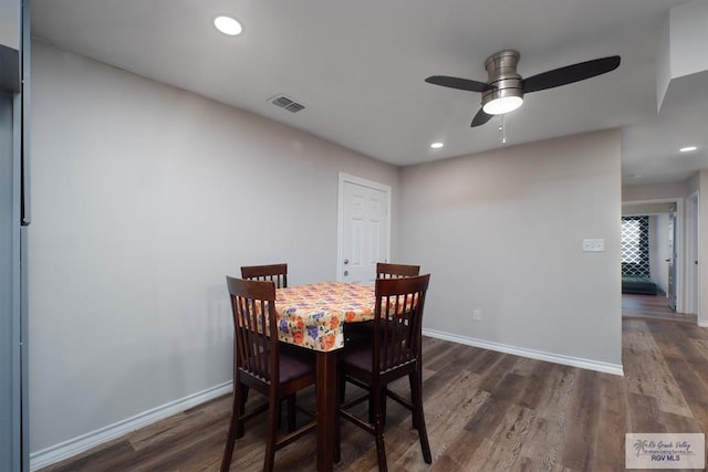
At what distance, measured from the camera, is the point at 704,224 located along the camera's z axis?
14.8 ft

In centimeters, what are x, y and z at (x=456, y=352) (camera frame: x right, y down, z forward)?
(118, 134, 343)

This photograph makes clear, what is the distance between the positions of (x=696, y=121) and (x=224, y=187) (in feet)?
14.0

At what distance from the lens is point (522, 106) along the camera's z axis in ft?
8.09

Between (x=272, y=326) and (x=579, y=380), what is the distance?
9.52ft

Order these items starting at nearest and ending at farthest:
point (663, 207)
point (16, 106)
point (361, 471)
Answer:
1. point (16, 106)
2. point (361, 471)
3. point (663, 207)

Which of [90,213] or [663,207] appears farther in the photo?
[663,207]

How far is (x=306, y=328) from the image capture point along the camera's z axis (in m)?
1.50

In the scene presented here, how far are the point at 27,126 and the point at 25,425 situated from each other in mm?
1224

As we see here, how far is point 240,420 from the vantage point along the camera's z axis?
1612 mm

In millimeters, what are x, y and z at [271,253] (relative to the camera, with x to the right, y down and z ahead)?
(-772, 166, 2773)

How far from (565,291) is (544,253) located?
1.41 feet

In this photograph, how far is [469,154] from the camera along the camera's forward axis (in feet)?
12.3

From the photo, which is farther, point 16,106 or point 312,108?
point 312,108

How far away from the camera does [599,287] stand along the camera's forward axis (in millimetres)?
2939

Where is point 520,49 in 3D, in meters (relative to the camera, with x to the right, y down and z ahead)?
(0.97, -1.09, 1.73)

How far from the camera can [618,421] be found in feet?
6.79

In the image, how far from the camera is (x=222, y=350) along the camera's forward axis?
2.42 metres

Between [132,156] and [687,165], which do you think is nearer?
[132,156]

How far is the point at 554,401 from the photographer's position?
7.68 feet

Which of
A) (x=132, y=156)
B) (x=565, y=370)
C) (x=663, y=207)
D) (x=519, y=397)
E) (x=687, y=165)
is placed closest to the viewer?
(x=132, y=156)

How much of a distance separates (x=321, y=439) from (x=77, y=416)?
151 centimetres

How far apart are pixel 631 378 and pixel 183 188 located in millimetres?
4202
